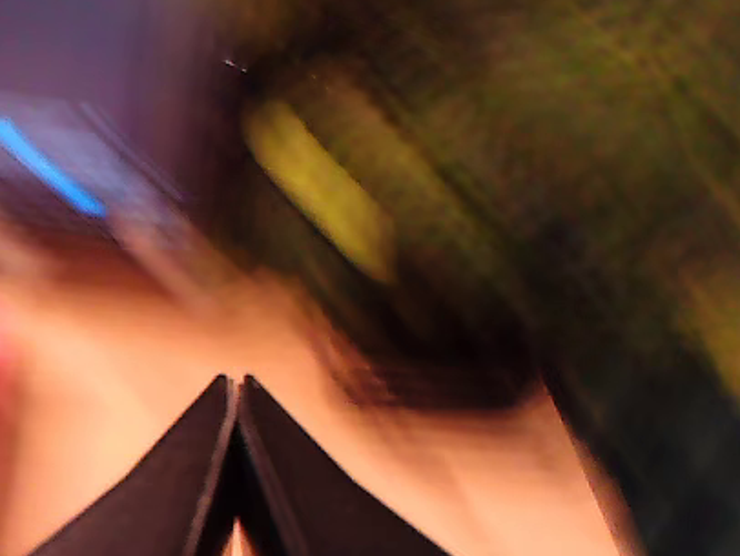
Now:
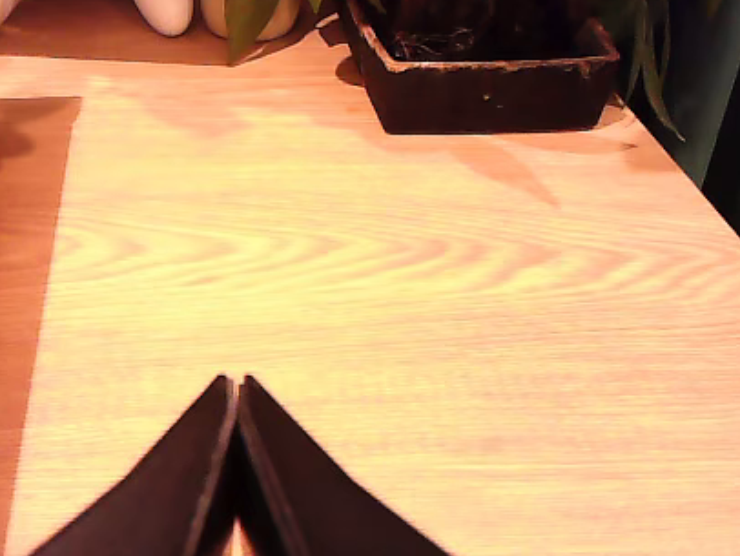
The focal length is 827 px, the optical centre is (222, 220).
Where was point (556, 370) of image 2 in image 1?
out of view
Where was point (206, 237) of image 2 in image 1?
out of view
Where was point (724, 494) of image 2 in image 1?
out of view
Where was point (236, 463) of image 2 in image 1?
on the gripper
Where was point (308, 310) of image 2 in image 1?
out of view
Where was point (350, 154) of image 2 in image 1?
hidden
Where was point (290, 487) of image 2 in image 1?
on the gripper
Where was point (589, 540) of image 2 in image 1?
out of view
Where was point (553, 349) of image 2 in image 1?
out of view
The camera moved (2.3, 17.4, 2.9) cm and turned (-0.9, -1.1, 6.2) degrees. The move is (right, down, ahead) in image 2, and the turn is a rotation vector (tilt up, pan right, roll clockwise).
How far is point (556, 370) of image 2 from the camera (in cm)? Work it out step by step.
Same point in image 1: out of view, so can't triangulate
Depth by eye ~ 30.5 cm
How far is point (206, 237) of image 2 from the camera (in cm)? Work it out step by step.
Same point in image 1: out of view, so can't triangulate
Depth by eye ~ 37.2 cm
